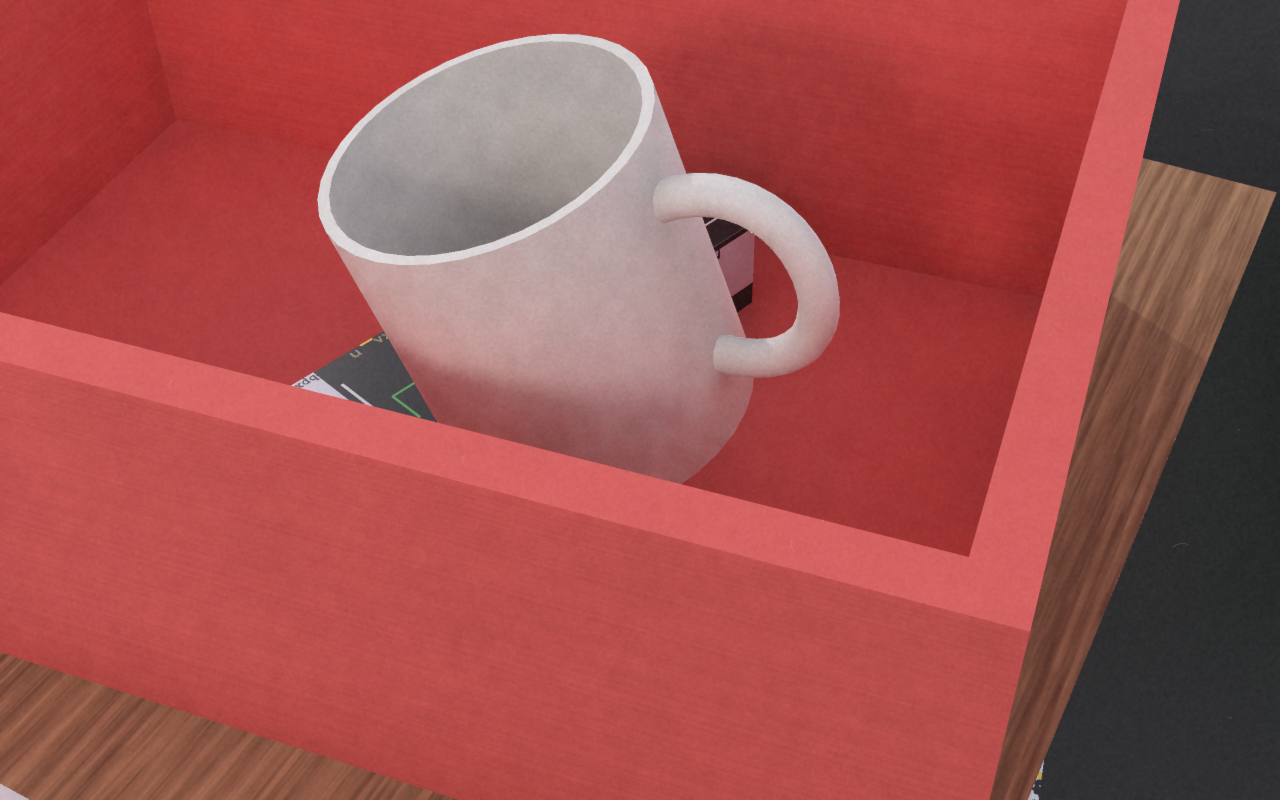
the mug how wide
Answer:
about 8.7cm
How far back from the lens is the mug?
Answer:
about 35.3cm
What's the physical length of the mug?
Answer:
about 12.3cm
